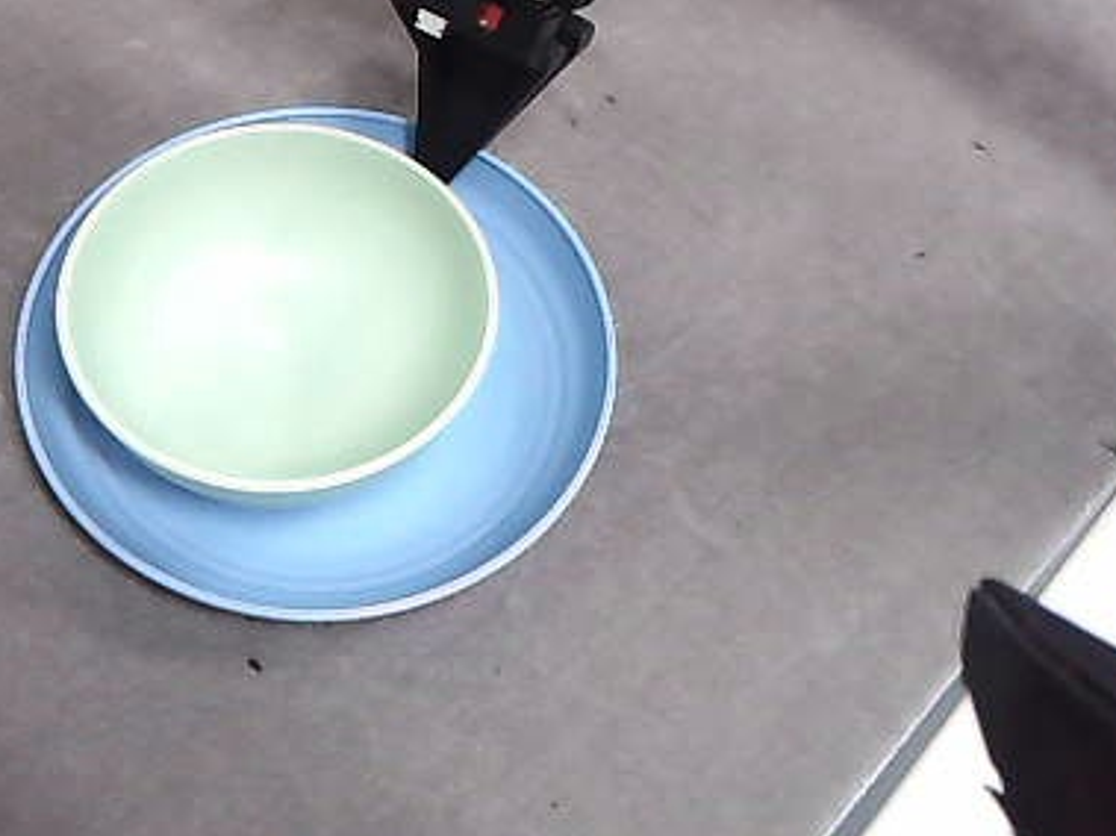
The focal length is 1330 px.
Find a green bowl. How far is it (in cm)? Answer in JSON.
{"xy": [281, 295], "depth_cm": 48.1}
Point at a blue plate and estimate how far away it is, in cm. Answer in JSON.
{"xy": [449, 516], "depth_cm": 44.0}
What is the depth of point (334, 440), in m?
0.447
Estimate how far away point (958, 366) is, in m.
0.514
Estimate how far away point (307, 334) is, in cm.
47.4
